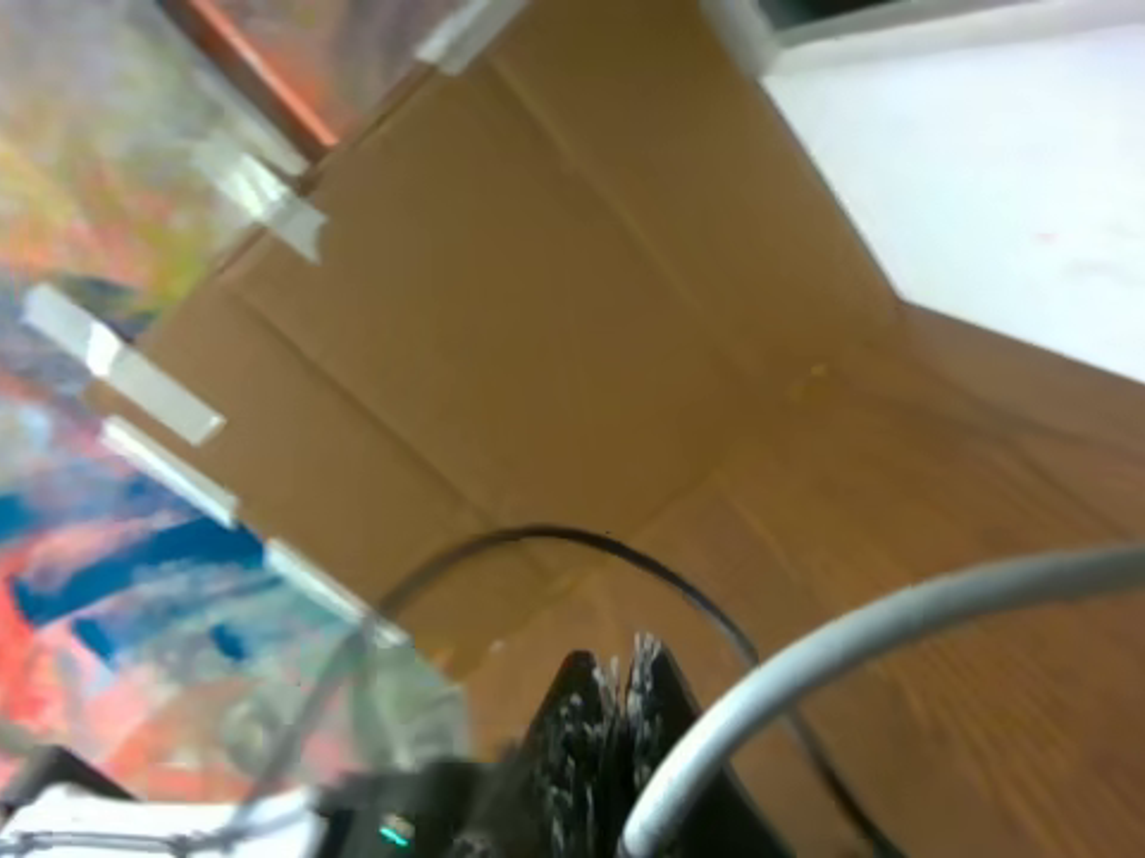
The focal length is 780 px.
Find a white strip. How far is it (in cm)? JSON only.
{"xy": [215, 501], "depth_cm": 91.2}
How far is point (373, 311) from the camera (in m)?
0.878
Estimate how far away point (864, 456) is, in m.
0.854
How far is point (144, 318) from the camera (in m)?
0.853
